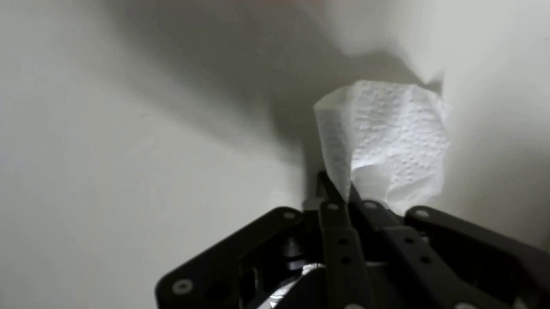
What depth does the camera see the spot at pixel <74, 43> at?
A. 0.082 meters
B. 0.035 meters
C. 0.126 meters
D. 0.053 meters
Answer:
C.
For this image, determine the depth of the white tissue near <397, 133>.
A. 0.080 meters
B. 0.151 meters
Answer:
B.
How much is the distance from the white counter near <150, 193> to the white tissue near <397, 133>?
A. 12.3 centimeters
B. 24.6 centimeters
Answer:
A.
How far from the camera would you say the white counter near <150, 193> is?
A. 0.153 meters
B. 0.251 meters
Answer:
A.
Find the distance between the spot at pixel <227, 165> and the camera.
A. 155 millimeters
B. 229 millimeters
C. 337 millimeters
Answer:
A.
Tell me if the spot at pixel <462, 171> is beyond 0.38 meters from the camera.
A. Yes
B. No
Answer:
B.
